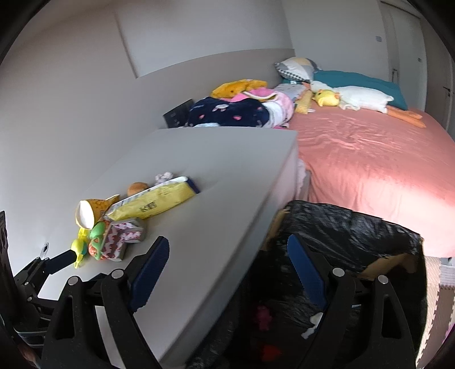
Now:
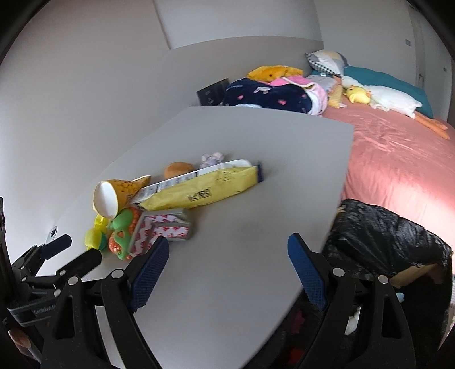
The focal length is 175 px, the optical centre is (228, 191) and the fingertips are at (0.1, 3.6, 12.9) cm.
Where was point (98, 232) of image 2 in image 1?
[81, 241]
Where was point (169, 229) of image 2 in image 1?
[129, 234]
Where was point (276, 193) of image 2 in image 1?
[210, 202]
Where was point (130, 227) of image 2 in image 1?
[103, 235]
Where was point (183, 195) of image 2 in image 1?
[137, 207]
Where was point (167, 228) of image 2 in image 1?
[128, 234]
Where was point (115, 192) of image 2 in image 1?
[91, 208]
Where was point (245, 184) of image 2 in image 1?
[181, 196]
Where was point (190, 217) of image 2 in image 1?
[143, 224]
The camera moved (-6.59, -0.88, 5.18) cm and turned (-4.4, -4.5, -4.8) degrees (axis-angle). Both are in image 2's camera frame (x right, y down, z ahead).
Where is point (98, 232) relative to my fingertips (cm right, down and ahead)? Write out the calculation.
Same point in image 1: (81, 241)
Lens distortion: too large to triangulate
Depth by eye: about 18.6 cm
Right of the camera: about -18.0 cm
Down from the camera: about 5.7 cm
From the fingertips = (right, down, depth) - fingertips = (-18.0, 5.7, 18.6) - (0.1, 3.6, 12.9) = (-18.1, 2.1, 5.7) cm
Between the fingers? no
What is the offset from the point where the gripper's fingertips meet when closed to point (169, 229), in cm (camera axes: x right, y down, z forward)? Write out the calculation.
Same point in image 1: (129, 234)
Lens distortion: too large to triangulate
Depth by eye: about 18.6 cm
Right of the camera: about -6.8 cm
Down from the camera: about 4.2 cm
From the fingertips = (right, down, depth) - fingertips = (-6.8, 4.2, 18.6) - (0.1, 3.6, 12.9) = (-6.9, 0.6, 5.7) cm
Between the fingers? no
